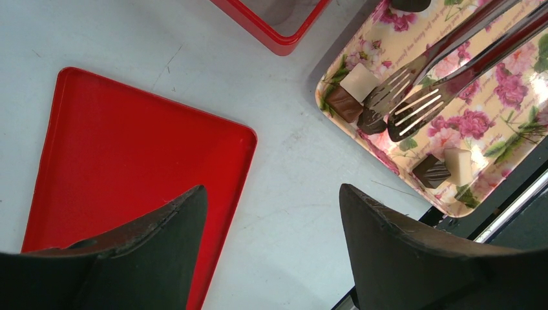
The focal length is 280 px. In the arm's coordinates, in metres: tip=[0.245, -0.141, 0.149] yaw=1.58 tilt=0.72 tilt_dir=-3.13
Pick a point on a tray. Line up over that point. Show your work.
Tray: at (492, 123)
Going straight down, the gripper lands at: (273, 149)
Gap right in the image ≈ 0.227 m
Gap up in the image ≈ 0.029 m
Image right, in the arm's axes = (cos(yaw), sin(yaw)) = (cos(1.58), sin(1.58)) = (-0.009, 1.000)
Image up, in the arm's axes = (-sin(yaw), cos(yaw)) = (-1.000, -0.009)
Move = gap right · image right + gap up · image up = 0.227 · (-0.009, 1.000) + 0.029 · (-1.000, -0.009) = (-0.031, 0.227) m
New position = tip + move = (0.245, -0.141) + (-0.031, 0.227) = (0.214, 0.086) m
Distance to move = √((-0.031)² + 0.227²) = 0.229 m
Lined up already (within 0.02 m)? 0.229 ≥ 0.02, so no
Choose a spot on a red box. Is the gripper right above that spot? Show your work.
Red box: at (278, 35)
Going straight down, the gripper lands at: (273, 149)
Gap right in the image ≈ 0.005 m
Gap up in the image ≈ 0.098 m
Image right, in the arm's axes = (cos(yaw), sin(yaw)) = (cos(1.58), sin(1.58)) = (-0.009, 1.000)
Image up, in the arm's axes = (-sin(yaw), cos(yaw)) = (-1.000, -0.009)
Move = gap right · image right + gap up · image up = 0.005 · (-0.009, 1.000) + 0.098 · (-1.000, -0.009) = (-0.098, 0.004) m
New position = tip + move = (0.245, -0.141) + (-0.098, 0.004) = (0.147, -0.137) m
Distance to move = √((-0.098)² + 0.004²) = 0.098 m
Lined up (within 0.02 m)? 0.098 ≥ 0.02, so no
